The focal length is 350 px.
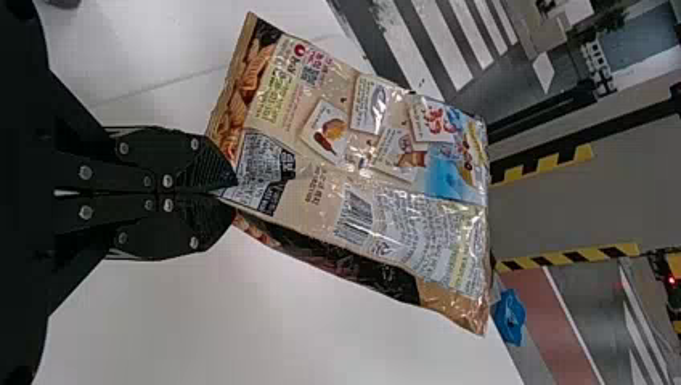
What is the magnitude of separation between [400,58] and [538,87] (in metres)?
4.16

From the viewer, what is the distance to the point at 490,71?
378.6 cm

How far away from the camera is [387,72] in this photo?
2147mm

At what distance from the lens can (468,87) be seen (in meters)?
3.10

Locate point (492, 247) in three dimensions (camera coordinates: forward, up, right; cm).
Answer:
(233.8, -38.3, 98.3)

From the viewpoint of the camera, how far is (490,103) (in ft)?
11.38

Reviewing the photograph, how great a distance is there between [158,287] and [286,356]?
0.17 m

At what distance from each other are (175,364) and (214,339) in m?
0.04

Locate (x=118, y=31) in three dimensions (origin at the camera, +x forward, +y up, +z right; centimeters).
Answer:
(29.0, 13.4, -19.1)

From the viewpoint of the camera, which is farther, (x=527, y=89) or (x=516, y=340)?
(x=527, y=89)

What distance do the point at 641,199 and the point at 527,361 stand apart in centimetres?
186.5

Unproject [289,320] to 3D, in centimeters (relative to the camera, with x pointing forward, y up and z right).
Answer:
(42.4, -15.8, -6.8)

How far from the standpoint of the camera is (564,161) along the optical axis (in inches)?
73.36

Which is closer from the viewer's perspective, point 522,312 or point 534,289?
point 522,312

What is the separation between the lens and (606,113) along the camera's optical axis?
196.0 centimetres

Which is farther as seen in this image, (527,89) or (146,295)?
(527,89)

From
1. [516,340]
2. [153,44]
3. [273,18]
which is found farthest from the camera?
[516,340]

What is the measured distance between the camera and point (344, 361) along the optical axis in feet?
1.50

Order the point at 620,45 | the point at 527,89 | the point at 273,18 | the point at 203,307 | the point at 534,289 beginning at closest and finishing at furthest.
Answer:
the point at 203,307 < the point at 273,18 < the point at 534,289 < the point at 527,89 < the point at 620,45

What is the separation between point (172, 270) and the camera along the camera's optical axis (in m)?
0.35

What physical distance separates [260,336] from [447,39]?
3258 mm

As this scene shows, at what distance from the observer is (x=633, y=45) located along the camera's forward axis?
1023.5 cm

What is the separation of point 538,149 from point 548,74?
6375 millimetres
